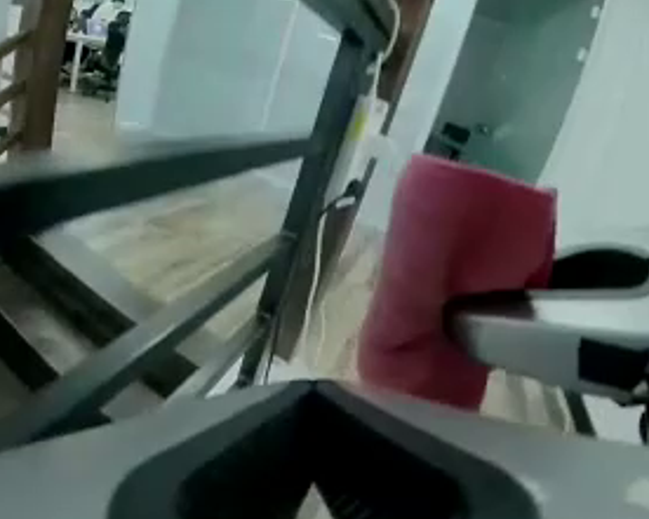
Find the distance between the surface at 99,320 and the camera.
Roughly 1.10 m.
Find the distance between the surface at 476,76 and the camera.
Roughly 2.15 m.
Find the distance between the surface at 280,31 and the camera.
Roughly 2.32 m.
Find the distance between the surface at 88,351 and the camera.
Roughly 1.02 m.
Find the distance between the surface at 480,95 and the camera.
Roughly 2.19 m.
